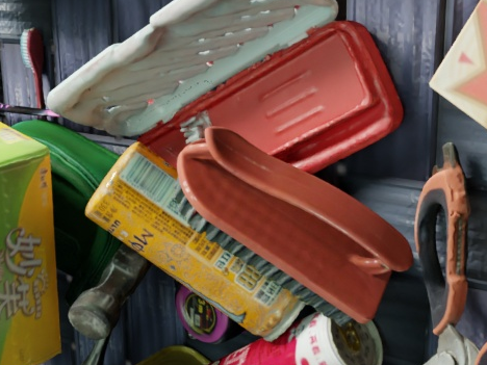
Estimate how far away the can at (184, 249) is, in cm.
60.7
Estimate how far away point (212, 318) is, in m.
0.648
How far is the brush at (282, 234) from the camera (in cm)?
55.9
